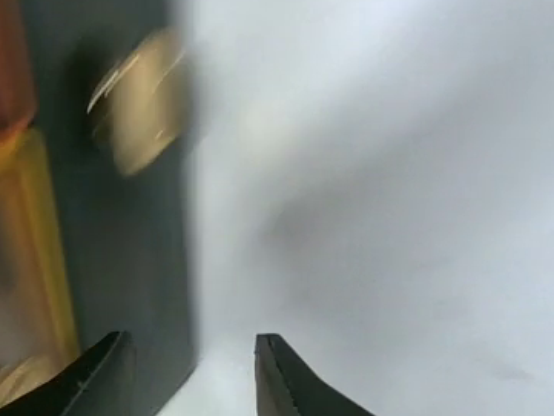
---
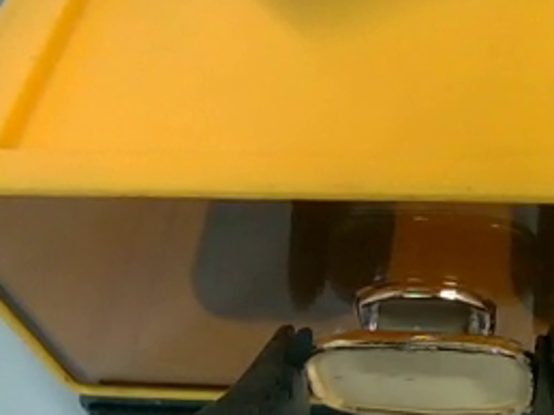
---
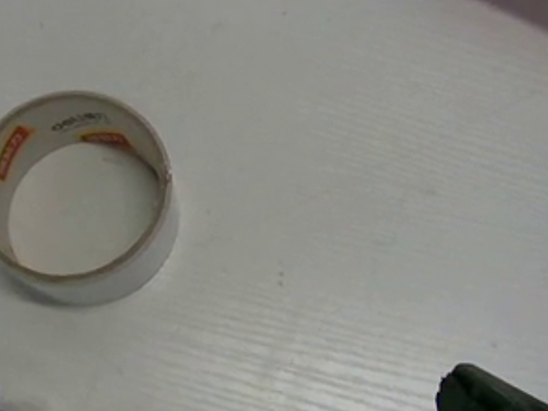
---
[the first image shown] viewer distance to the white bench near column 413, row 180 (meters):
0.219
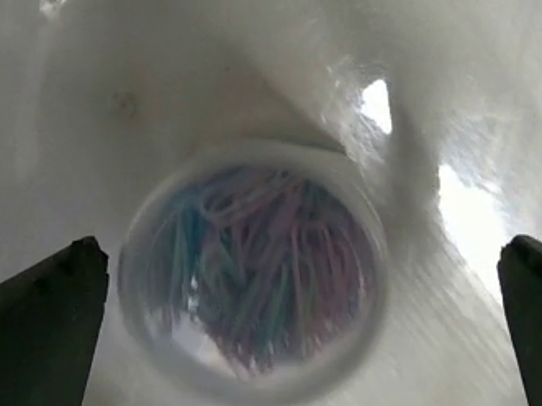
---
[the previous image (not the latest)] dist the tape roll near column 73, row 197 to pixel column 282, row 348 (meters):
0.119
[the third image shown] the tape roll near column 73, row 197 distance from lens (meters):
0.335
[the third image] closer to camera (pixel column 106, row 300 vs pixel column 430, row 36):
pixel column 106, row 300
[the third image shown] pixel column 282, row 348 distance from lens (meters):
0.321
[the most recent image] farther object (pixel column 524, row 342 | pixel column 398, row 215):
pixel column 398, row 215
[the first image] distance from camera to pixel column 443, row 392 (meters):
0.251
